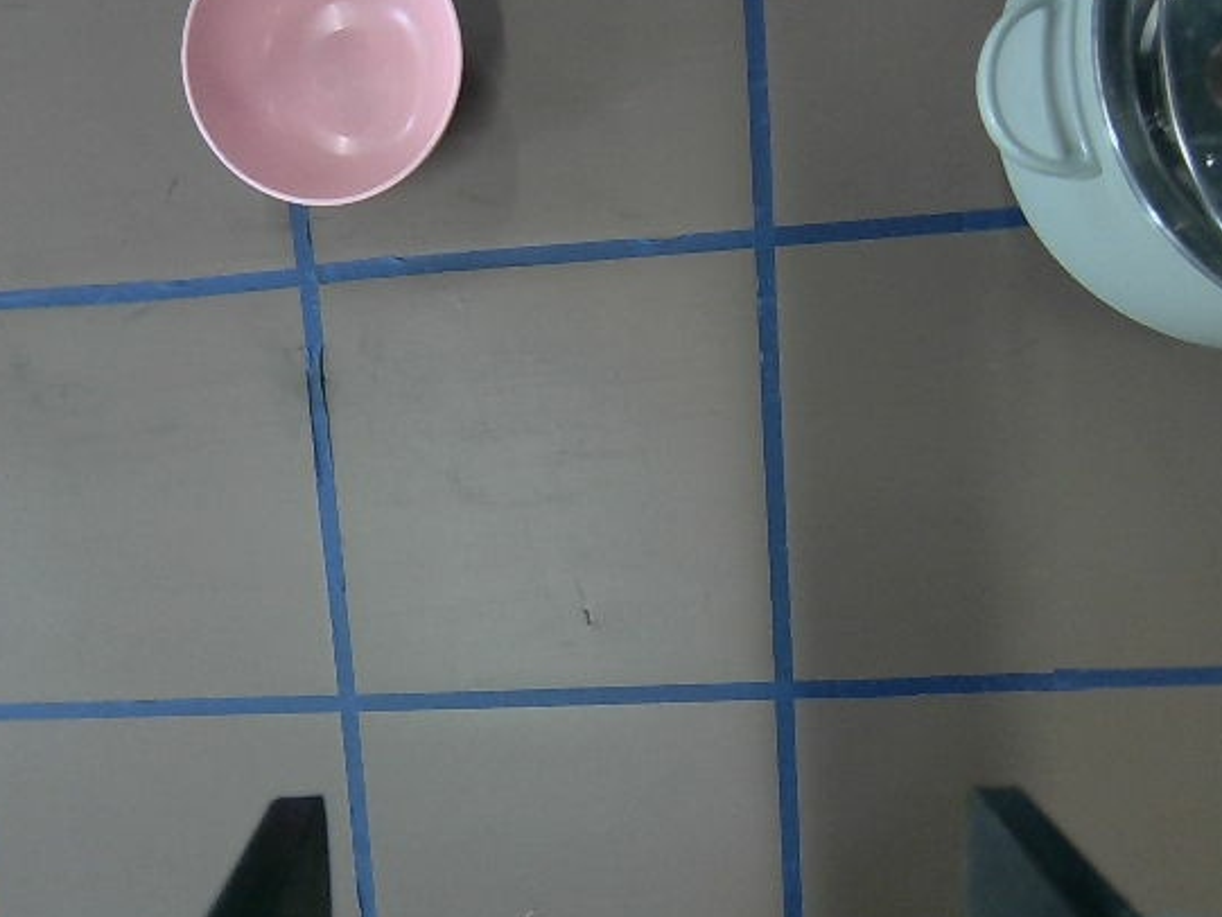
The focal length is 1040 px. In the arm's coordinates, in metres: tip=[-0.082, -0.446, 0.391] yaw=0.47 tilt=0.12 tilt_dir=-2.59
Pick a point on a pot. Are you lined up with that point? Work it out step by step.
Pot: at (1126, 66)
Where the gripper would land: (670, 464)
Gap right in the picture ≈ 0.167 m
Gap up in the picture ≈ 0.166 m
Picture right, in the arm's axes = (cos(yaw), sin(yaw)) = (cos(0.47), sin(0.47)) = (0.892, 0.453)
Picture up, in the arm's axes = (-sin(yaw), cos(yaw)) = (-0.453, 0.892)
Move = gap right × picture right + gap up × picture up = 0.167 × (0.892, 0.453) + 0.166 × (-0.453, 0.892) = (0.074, 0.224) m
Goal = tip + move = (-0.082, -0.446) + (0.074, 0.224) = (-0.008, -0.222) m
Length of the move = √(0.074² + 0.224²) = 0.236 m
Lined up (within 0.02 m)? 0.236 ≥ 0.02, so no
